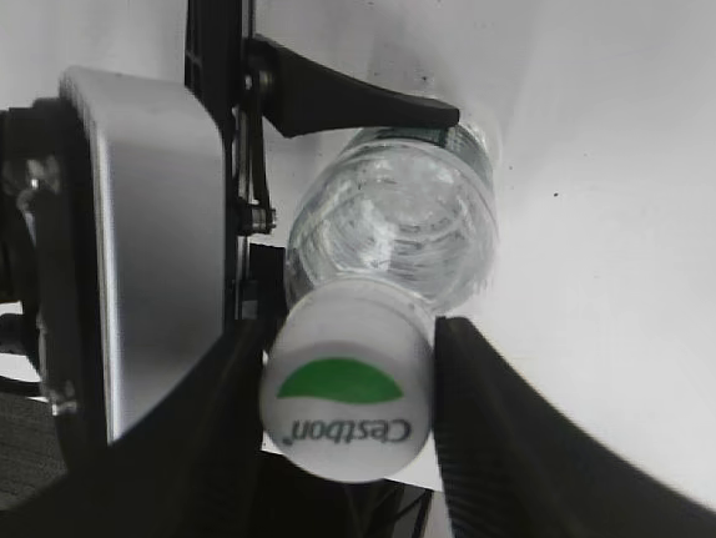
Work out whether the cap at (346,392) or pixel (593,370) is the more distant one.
pixel (593,370)
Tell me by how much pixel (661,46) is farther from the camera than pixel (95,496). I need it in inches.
6.4 in
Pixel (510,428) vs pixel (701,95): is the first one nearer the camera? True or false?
true
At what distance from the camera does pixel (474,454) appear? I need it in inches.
3.6 in
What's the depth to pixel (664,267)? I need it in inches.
10.4 in
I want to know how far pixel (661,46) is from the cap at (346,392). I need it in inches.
7.9 in
